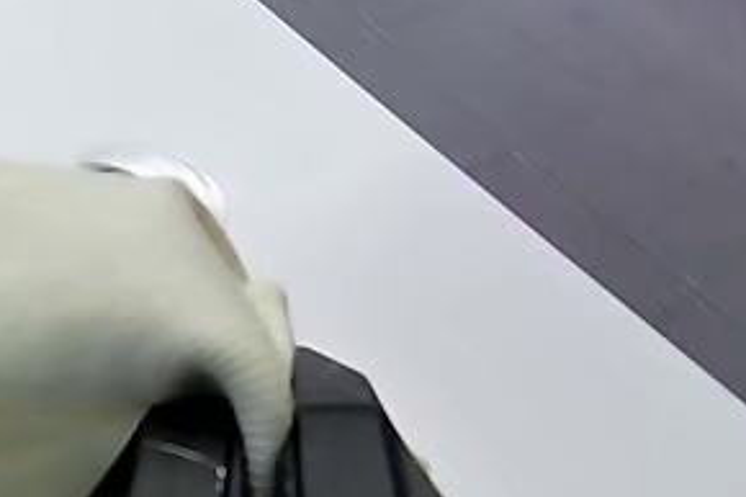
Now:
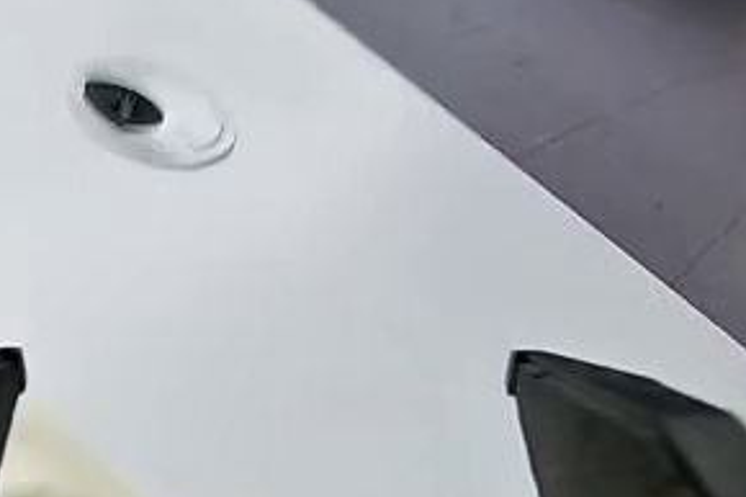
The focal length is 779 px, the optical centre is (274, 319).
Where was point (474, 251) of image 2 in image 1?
[453, 316]
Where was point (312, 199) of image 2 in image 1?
[292, 272]
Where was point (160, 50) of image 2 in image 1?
[155, 117]
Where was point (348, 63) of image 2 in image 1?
[346, 110]
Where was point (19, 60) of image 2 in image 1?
[15, 145]
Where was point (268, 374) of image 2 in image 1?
hidden
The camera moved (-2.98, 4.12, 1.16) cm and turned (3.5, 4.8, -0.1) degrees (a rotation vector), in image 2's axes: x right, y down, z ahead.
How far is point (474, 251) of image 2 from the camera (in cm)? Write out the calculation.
Same point in image 1: (453, 316)
Lens distortion: small
Without the rotation = (453, 316) rotated by (-3.5, -4.8, 0.1) degrees = (386, 364)
Parallax in y = 364 - 251 = 113 px
Pixels from centre = 364 - 319 = 45 px
Depth = (focal length * move down - pixels from centre * move ahead) / parallax = (779 * 4.12 - 45 * 1.16) / 113 = (3209.48 - 52.2) / 113 = 3157.28 / 113 = 27.9 cm
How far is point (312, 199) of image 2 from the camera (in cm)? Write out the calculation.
Same point in image 1: (292, 272)
Lens distortion: small
Without the rotation = (292, 272) rotated by (-3.5, -4.8, 0.1) degrees = (227, 320)
Parallax in y = 320 - 199 = 121 px
Pixels from centre = 320 - 319 = 1 px
Depth = (focal length * move down - pixels from centre * move ahead) / parallax = (779 * 4.12 - 1 * 1.16) / 121 = (3209.48 - 1.16) / 121 = 3208.32 / 121 = 26.5 cm
